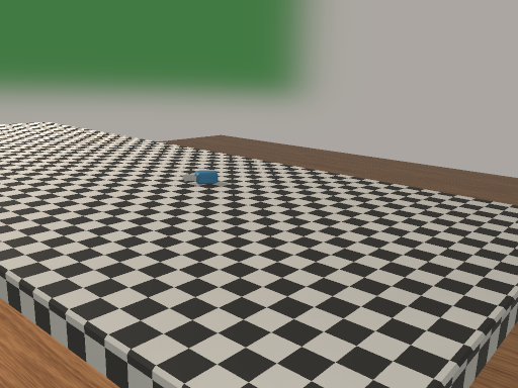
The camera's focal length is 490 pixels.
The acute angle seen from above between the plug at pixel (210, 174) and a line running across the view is 18 degrees.
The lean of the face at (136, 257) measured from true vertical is 90 degrees.
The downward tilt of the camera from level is 14 degrees.
